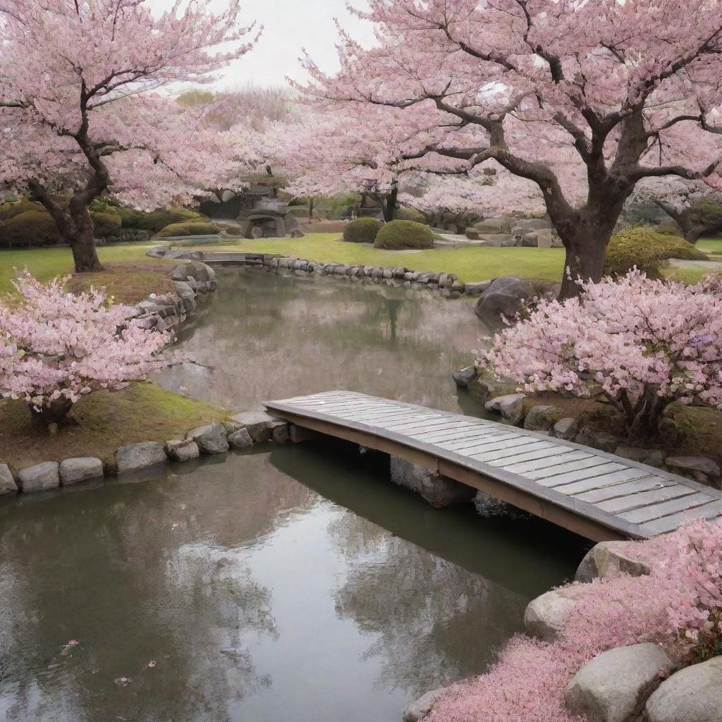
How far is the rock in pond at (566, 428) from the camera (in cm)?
820.3
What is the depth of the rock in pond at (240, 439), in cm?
839.8
